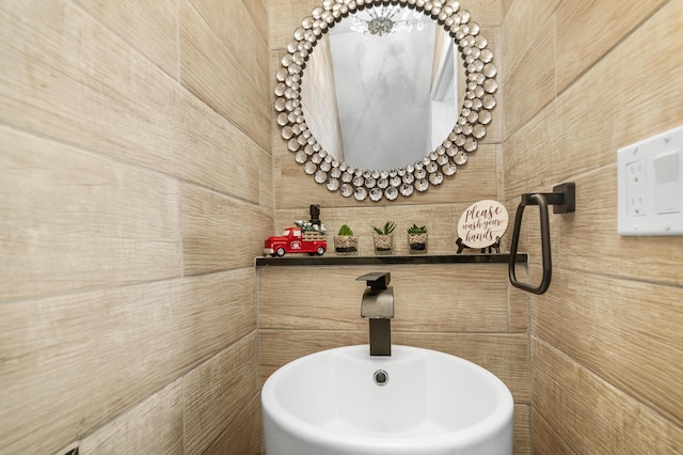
depth of the decorative sign stand at (482, 226)
Report lengths in meters. -> 1.15
What is the Euclidean distance between the red toy truck at (296, 242) and the brushed nickel faucet at (378, 311)? Report lengths in meters. -> 0.40
the depth at point (676, 108)? Report lengths in meters. -> 0.61
Could you work out the distance between the wall-mounted towel holder at (542, 201) and the decorative sign stand at (482, 226)? Report lengths in meters. -> 0.33
Check if the wall-mounted towel holder at (542, 201) is closer to camera than the floating shelf at (388, 260). -> yes
Depth ordering question: the brushed nickel faucet at (378, 311) in front of the red toy truck at (296, 242) relative to the camera? -> yes
Depth estimate for point (36, 203), please. Report lengths in meters. -> 0.58
what depth is point (282, 301) at
Report lengths in meters. -> 1.21
